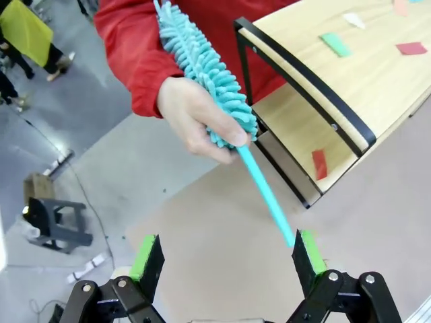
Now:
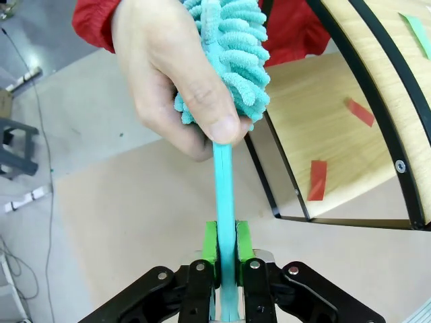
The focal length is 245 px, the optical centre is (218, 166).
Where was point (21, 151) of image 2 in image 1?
[72, 226]
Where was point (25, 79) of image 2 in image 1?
[59, 162]
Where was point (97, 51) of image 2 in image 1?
[120, 123]
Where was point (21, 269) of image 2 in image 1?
out of view
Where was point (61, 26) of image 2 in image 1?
[79, 108]
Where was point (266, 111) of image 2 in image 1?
[269, 129]
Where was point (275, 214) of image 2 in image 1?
[306, 206]
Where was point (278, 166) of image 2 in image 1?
[298, 169]
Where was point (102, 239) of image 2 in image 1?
[175, 264]
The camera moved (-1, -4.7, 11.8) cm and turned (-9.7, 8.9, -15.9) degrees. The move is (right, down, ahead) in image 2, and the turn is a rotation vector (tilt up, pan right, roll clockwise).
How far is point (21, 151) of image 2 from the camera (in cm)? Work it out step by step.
Match in image 1: (72, 226)
Lens distortion: too large to triangulate
Depth ≈ 128.4 cm
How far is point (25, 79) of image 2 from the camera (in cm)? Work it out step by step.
Match in image 1: (59, 162)
Lens distortion: too large to triangulate
Depth ≈ 146.5 cm
